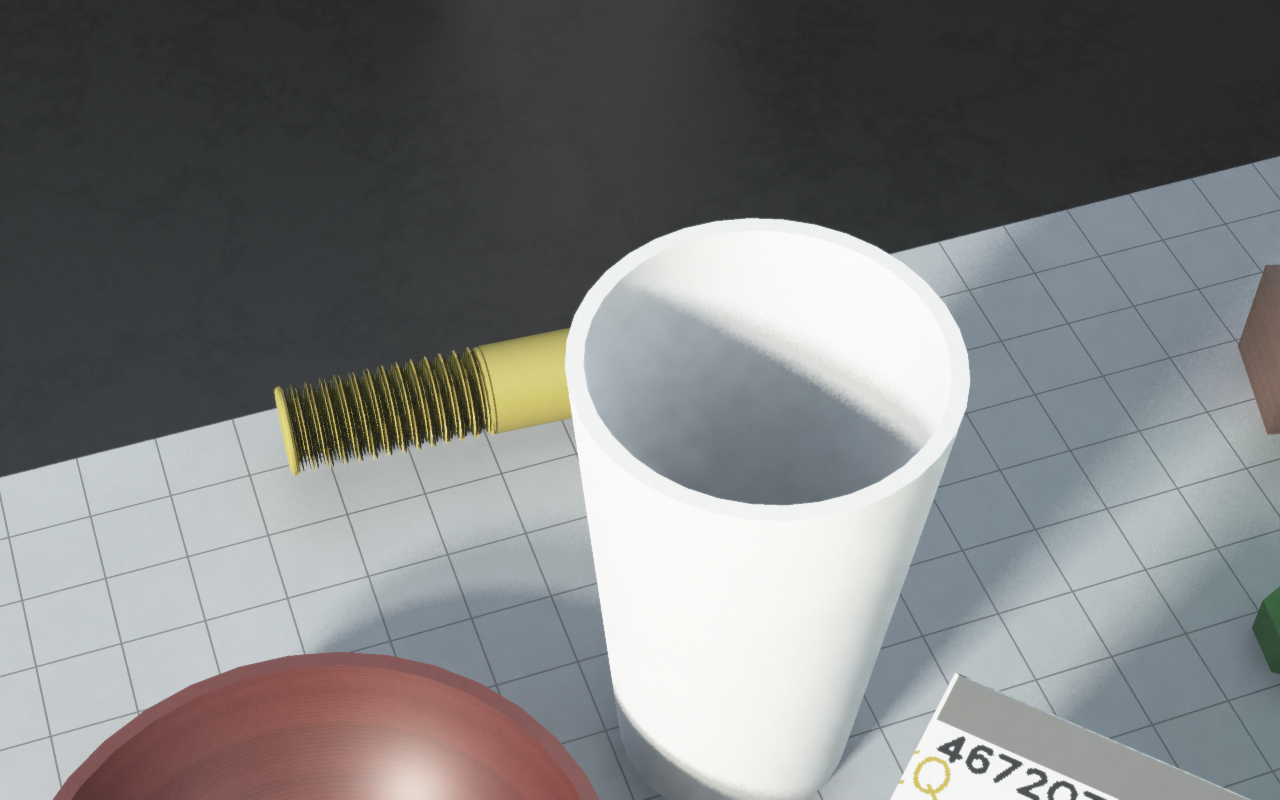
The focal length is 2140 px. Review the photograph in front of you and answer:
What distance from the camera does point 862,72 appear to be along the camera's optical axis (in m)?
1.799

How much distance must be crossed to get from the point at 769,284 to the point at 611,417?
3.6cm

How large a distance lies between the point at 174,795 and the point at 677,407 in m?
0.117

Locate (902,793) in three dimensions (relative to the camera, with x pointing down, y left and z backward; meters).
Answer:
(0.062, -0.041, -0.335)

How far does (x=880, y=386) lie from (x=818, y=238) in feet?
0.098

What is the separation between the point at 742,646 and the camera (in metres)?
0.357

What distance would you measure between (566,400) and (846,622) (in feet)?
0.386

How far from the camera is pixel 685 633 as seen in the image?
35.9 cm

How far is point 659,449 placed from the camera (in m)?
0.394

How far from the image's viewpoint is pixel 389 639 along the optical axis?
43.9cm

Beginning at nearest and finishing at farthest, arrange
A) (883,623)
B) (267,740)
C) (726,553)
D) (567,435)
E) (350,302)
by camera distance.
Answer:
(726,553) → (883,623) → (267,740) → (567,435) → (350,302)

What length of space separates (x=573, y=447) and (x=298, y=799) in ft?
0.352

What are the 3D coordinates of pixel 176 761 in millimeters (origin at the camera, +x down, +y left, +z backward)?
(67, 85, -394)

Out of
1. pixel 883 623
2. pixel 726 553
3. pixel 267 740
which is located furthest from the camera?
pixel 267 740

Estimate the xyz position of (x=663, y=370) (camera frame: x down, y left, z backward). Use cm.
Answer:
(-0.5, -0.4, -38.2)

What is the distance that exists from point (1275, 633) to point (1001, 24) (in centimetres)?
147.0

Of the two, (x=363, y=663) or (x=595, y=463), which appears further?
(x=363, y=663)

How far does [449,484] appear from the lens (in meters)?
0.466

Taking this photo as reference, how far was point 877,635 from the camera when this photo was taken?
37.6cm

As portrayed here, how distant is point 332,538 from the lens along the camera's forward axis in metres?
0.455

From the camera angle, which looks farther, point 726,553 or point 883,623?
point 883,623

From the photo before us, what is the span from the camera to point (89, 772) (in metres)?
0.382
